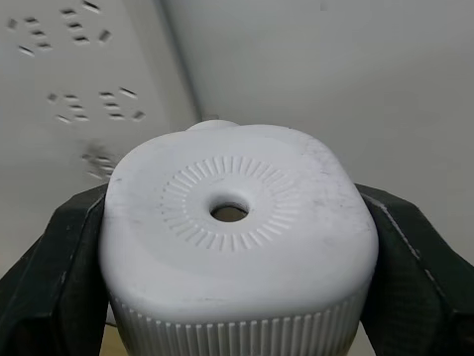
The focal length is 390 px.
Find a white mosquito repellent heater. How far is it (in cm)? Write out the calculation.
Pixel: (240, 243)
Endpoints: (100, 256), (376, 256)
Size in pixels = 376 - 100 = 276 px
True size ≈ 5.1 cm
Depth = focal length · true size / size in pixels = 390 · 5.1 / 276 = 7.2 cm
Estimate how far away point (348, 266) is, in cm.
6.7
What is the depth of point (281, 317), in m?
0.063
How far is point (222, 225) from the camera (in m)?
0.078
